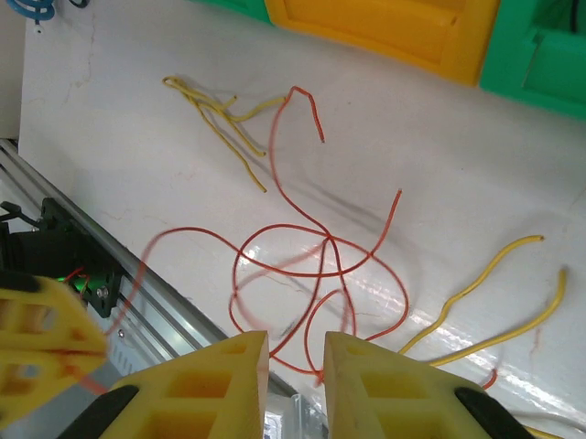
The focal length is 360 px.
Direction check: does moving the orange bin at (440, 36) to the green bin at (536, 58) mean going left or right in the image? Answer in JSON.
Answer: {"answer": "right"}
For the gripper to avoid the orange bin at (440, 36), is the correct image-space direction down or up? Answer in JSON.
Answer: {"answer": "down"}
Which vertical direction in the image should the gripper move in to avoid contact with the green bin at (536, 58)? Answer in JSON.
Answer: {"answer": "down"}
